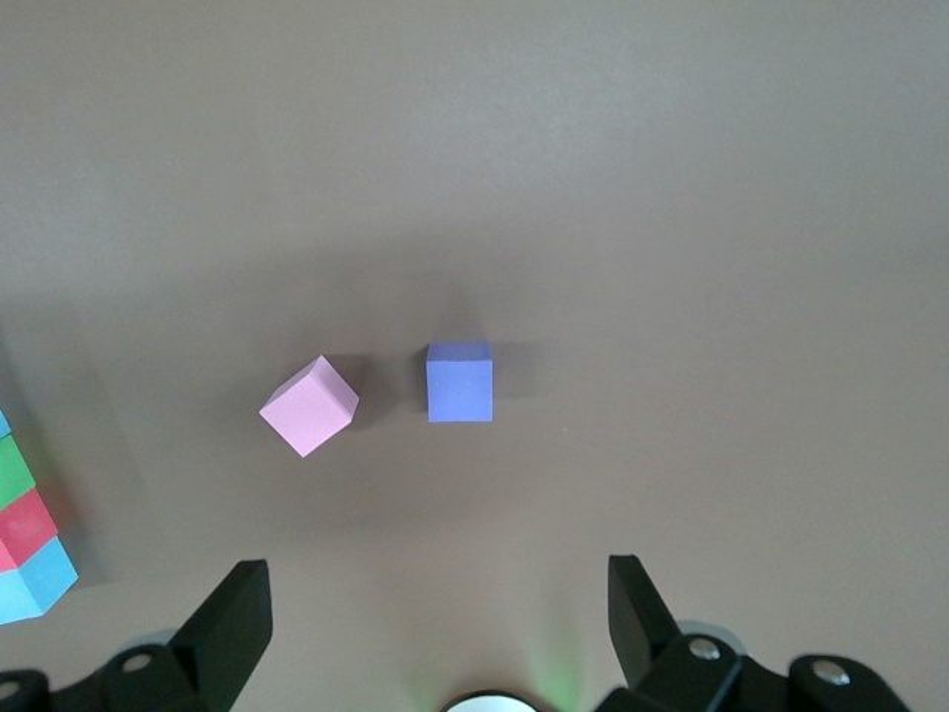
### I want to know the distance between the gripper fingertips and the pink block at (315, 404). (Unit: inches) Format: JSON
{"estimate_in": 15}

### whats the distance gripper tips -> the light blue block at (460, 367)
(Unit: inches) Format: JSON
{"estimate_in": 14}

